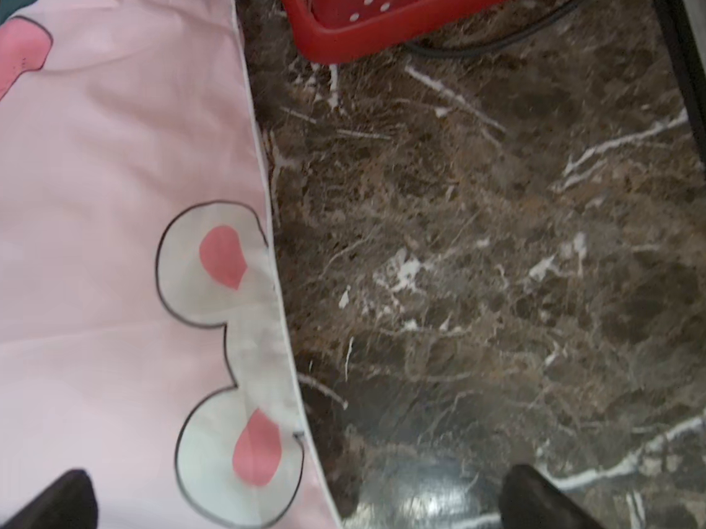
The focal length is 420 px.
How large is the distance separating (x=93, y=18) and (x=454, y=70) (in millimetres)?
242

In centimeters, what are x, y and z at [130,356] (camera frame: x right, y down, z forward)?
(-10.9, 4.2, 19.2)

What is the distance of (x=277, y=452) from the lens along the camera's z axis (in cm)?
21.6

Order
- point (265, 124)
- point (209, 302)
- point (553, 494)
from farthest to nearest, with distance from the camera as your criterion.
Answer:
point (265, 124) → point (209, 302) → point (553, 494)

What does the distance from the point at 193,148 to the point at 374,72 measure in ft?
0.518

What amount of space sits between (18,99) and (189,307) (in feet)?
0.450

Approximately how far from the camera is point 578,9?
0.330 meters

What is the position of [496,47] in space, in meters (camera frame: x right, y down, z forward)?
(0.100, -0.146, 0.313)

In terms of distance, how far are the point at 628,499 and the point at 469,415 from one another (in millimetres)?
110

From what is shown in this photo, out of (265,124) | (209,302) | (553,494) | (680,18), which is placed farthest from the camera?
(680,18)

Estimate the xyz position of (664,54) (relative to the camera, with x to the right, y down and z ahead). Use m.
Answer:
(0.223, -0.143, 0.333)

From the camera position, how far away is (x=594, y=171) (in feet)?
1.062

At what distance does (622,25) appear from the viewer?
1.089 ft

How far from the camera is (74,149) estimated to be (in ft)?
0.643

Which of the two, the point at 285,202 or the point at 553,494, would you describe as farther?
the point at 285,202

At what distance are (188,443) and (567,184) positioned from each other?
29.6 cm

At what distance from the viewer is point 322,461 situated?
28.8cm

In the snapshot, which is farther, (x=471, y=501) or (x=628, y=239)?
(x=628, y=239)

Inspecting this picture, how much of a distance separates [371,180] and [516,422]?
18.2 centimetres

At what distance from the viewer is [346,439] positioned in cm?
29.0

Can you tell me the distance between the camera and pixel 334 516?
237 mm

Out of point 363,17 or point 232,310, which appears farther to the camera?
point 363,17

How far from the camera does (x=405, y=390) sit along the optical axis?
0.295 meters
